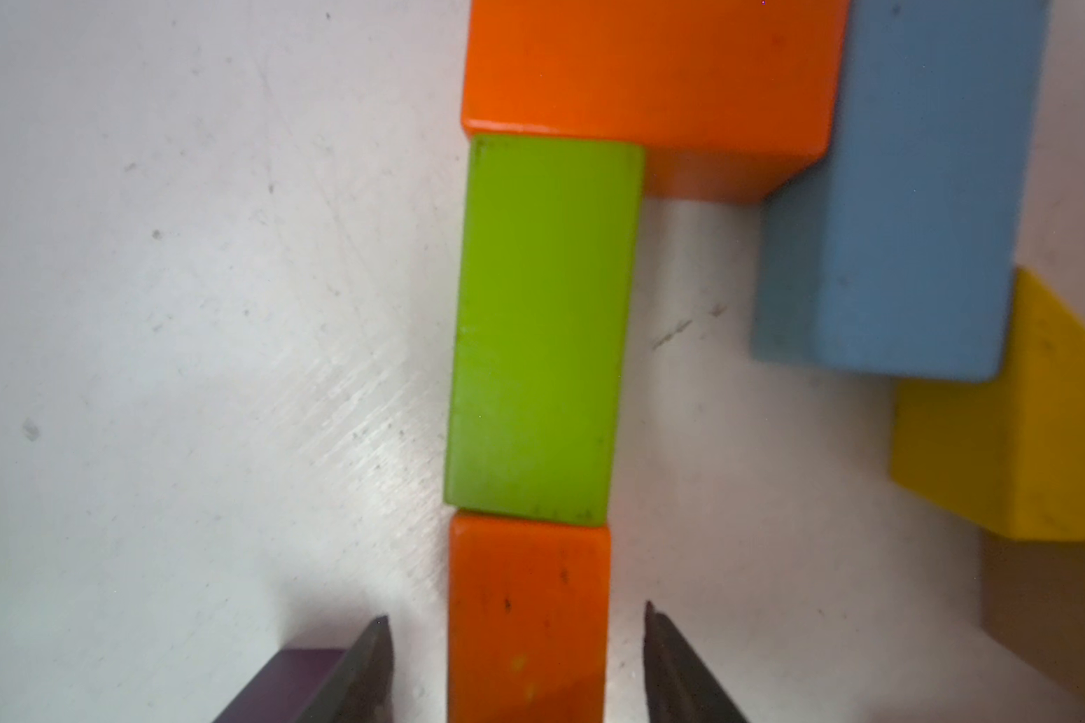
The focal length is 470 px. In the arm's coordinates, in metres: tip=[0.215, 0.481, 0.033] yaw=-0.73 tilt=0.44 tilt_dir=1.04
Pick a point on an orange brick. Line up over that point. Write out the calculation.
Orange brick: at (529, 644)
Spot straight below the gripper: (527, 642)
Offset right in the image: about 0.001 m
Offset up in the image: about 0.005 m
Image right, in the arm's axes = (cos(yaw), sin(yaw)) = (cos(-0.73), sin(-0.73)) = (0.745, -0.667)
Image up, in the arm's axes = (-sin(yaw), cos(yaw)) = (0.667, 0.745)
Move = offset right * image right + offset up * image up = 0.001 * (0.745, -0.667) + 0.005 * (0.667, 0.745) = (0.004, 0.003) m
New position = tip + move = (0.215, 0.481) + (0.004, 0.003) = (0.219, 0.484) m
Length of the move = sqrt(0.004^2 + 0.003^2) = 0.005 m
Lined up before moving (within 0.02 m)? 0.005 < 0.02, so yes
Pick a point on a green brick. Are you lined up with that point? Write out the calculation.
Green brick: at (542, 327)
Spot straight below the gripper: (527, 642)
Offset right in the image: about 0.004 m
Offset up in the image: about 0.059 m
Image right, in the arm's axes = (cos(yaw), sin(yaw)) = (cos(-0.73), sin(-0.73)) = (0.745, -0.667)
Image up, in the arm's axes = (-sin(yaw), cos(yaw)) = (0.667, 0.745)
Move = offset right * image right + offset up * image up = 0.004 * (0.745, -0.667) + 0.059 * (0.667, 0.745) = (0.042, 0.041) m
New position = tip + move = (0.215, 0.481) + (0.042, 0.041) = (0.257, 0.522) m
Length of the move = sqrt(0.042^2 + 0.041^2) = 0.059 m
Lined up (within 0.02 m)? 0.059 >= 0.02, so no
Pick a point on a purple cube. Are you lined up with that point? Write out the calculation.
Purple cube: at (264, 710)
Spot straight below the gripper: (527, 642)
Offset right in the image: about -0.057 m
Offset up in the image: about -0.019 m
Image right, in the arm's axes = (cos(yaw), sin(yaw)) = (cos(-0.73), sin(-0.73)) = (0.745, -0.667)
Image up, in the arm's axes = (-sin(yaw), cos(yaw)) = (0.667, 0.745)
Move = offset right * image right + offset up * image up = -0.057 * (0.745, -0.667) + (-0.019) * (0.667, 0.745) = (-0.055, 0.024) m
New position = tip + move = (0.215, 0.481) + (-0.055, 0.024) = (0.160, 0.505) m
Length of the move = sqrt((-0.055)^2 + 0.024^2) = 0.060 m
Lined up (within 0.02 m)? 0.060 >= 0.02, so no
